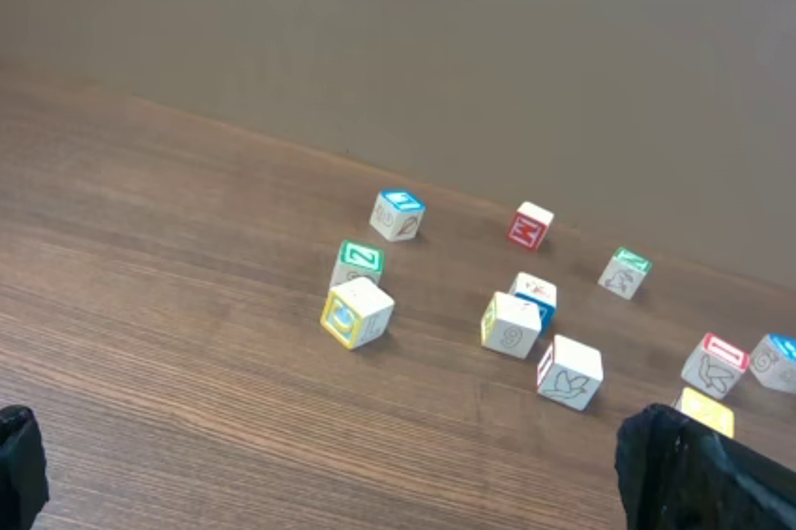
<question>Would you mind estimating how wide the airplane cube at pixel x=572, y=362 is?
A. 0.04 m B. 0.11 m C. 0.06 m</question>
<answer>A</answer>
